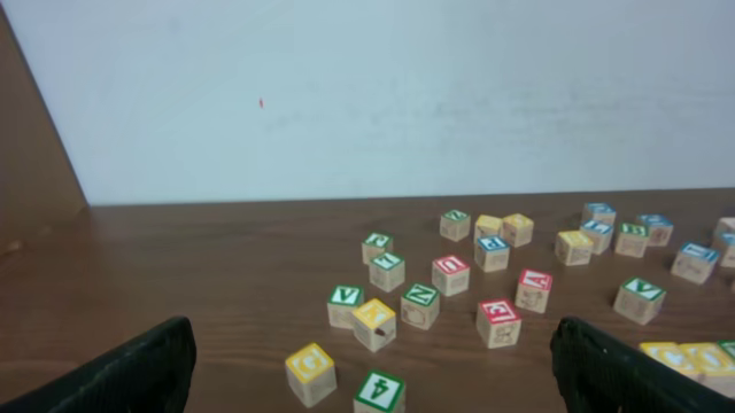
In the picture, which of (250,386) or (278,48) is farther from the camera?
(278,48)

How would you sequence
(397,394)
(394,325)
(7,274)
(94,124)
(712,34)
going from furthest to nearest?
(94,124) → (712,34) → (7,274) → (394,325) → (397,394)

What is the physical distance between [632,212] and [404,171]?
351 mm

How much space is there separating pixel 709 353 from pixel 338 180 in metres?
0.499

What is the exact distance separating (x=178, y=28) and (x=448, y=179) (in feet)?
1.558

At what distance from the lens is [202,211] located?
0.630 m

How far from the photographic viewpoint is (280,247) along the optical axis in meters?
0.517

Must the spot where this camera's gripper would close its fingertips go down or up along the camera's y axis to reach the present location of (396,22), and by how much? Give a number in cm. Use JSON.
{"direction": "up", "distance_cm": 29.7}

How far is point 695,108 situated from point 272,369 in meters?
0.699

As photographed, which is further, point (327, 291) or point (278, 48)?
point (278, 48)

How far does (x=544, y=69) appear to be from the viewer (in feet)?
1.806

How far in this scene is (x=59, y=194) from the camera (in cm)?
62.2

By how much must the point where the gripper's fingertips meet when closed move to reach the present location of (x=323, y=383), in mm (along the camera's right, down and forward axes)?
(-37, 108, 203)

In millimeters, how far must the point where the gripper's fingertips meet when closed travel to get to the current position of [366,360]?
264

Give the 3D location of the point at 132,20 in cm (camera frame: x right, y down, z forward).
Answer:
(-34.8, -27.4, 54.1)

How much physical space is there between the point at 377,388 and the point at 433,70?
1.469ft

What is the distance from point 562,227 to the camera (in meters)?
0.530

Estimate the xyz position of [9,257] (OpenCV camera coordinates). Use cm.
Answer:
(-51.3, 7.2, 52.6)

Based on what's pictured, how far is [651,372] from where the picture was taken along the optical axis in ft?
0.216

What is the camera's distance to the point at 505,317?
0.336 metres

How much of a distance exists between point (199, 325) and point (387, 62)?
0.428 meters

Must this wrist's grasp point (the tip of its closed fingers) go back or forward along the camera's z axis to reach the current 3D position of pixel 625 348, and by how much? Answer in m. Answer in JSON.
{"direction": "back", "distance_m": 0.020}

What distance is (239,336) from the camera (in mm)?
370

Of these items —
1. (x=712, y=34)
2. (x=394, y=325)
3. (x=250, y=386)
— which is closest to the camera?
(x=250, y=386)

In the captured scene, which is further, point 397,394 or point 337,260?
point 337,260

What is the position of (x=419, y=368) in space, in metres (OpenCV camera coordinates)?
(0.043, 0.143, 0.327)

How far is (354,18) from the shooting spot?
0.530 metres
